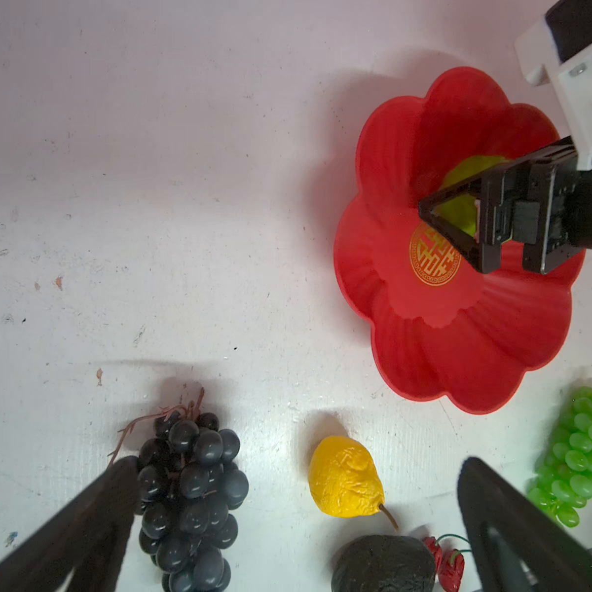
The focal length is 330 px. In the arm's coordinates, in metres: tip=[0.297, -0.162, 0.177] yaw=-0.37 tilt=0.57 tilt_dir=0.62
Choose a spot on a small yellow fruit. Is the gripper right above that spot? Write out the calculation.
Small yellow fruit: pixel (345, 484)
Where the gripper would land: (219, 361)
Gap right in the picture ≈ 0.084 m
Gap up in the picture ≈ -0.080 m
Picture right, in the arm's axes = (cos(yaw), sin(yaw)) = (cos(-0.37), sin(-0.37)) = (0.932, -0.362)
Picture up, in the arm's axes = (-sin(yaw), cos(yaw)) = (0.362, 0.932)
Move = gap right × picture right + gap up × picture up = 0.084 × (0.932, -0.362) + (-0.080) × (0.362, 0.932) = (0.049, -0.105) m
Target = tip + move = (0.297, -0.162) + (0.049, -0.105) = (0.346, -0.267) m
Length of the move = √(0.049² + (-0.105)²) = 0.116 m
Lined up (within 0.02 m)? 0.116 ≥ 0.02, so no
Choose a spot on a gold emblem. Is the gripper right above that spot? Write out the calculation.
Gold emblem: pixel (434, 255)
Where the gripper would land: (219, 361)
Gap right in the picture ≈ 0.196 m
Gap up in the picture ≈ 0.081 m
Picture right, in the arm's axes = (cos(yaw), sin(yaw)) = (cos(-0.37), sin(-0.37)) = (0.932, -0.362)
Picture up, in the arm's axes = (-sin(yaw), cos(yaw)) = (0.362, 0.932)
Move = gap right × picture right + gap up × picture up = 0.196 × (0.932, -0.362) + 0.081 × (0.362, 0.932) = (0.212, 0.005) m
Target = tip + move = (0.297, -0.162) + (0.212, 0.005) = (0.509, -0.157) m
Length of the move = √(0.212² + 0.005²) = 0.212 m
Lined up (within 0.02 m)? 0.212 ≥ 0.02, so no
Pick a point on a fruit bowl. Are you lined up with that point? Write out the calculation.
Fruit bowl: pixel (463, 329)
Where the gripper would land: (219, 361)
Gap right in the picture ≈ 0.228 m
Gap up in the picture ≈ 0.015 m
Picture right, in the arm's axes = (cos(yaw), sin(yaw)) = (cos(-0.37), sin(-0.37)) = (0.932, -0.362)
Picture up, in the arm's axes = (-sin(yaw), cos(yaw)) = (0.362, 0.932)
Move = gap right × picture right + gap up × picture up = 0.228 × (0.932, -0.362) + 0.015 × (0.362, 0.932) = (0.218, -0.069) m
Target = tip + move = (0.297, -0.162) + (0.218, -0.069) = (0.515, -0.231) m
Length of the move = √(0.218² + (-0.069)²) = 0.229 m
Lined up (within 0.02 m)? 0.229 ≥ 0.02, so no
